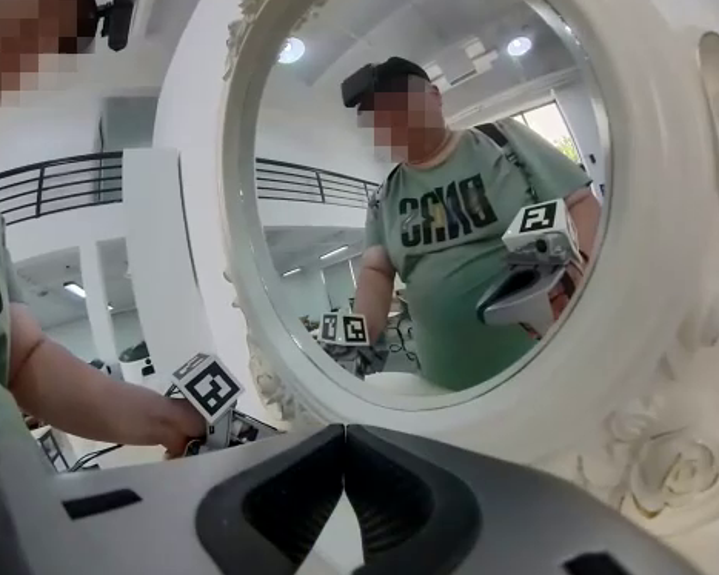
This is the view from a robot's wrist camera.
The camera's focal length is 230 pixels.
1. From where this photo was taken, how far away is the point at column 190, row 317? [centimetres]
Roughly 79.1 centimeters
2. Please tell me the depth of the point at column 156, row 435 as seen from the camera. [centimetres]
Roughly 18.3 centimeters
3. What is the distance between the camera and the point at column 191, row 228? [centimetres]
Roughly 81.7 centimeters
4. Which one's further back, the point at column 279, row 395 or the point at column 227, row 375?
The point at column 279, row 395
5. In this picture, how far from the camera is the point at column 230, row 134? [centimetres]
Roughly 34.6 centimeters
